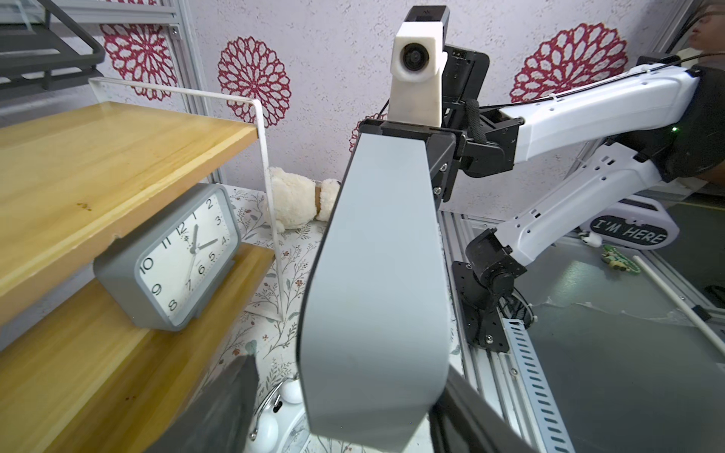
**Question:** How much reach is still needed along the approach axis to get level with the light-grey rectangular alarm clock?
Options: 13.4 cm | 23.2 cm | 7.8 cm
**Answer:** 13.4 cm

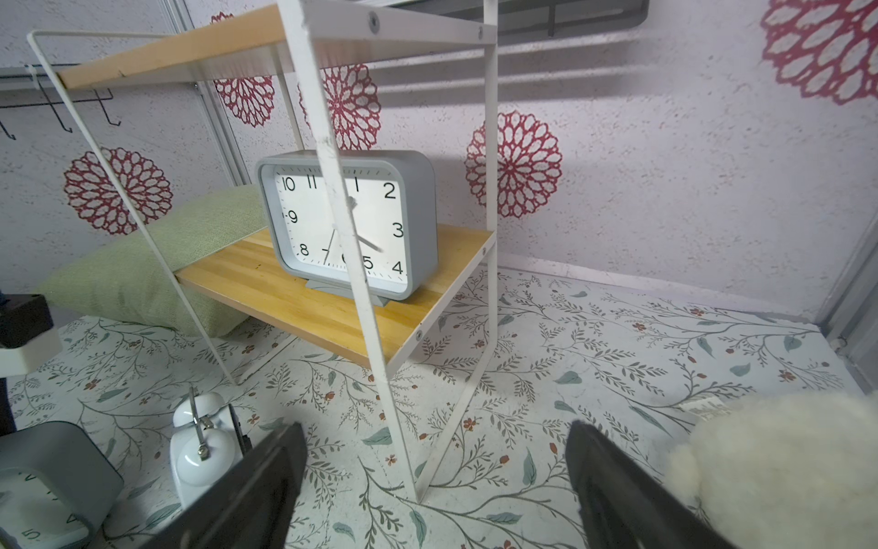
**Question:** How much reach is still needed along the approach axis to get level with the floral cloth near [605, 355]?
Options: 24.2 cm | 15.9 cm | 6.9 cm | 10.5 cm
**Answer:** 24.2 cm

